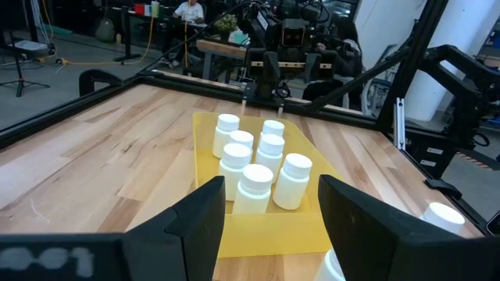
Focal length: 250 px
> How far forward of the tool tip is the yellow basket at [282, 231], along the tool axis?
0.115 meters
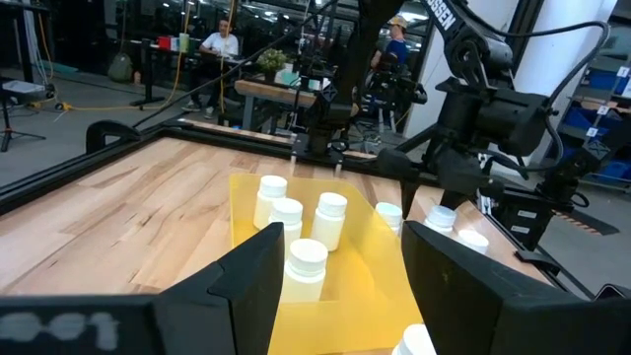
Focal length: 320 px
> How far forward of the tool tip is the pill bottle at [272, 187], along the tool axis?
0.299 meters
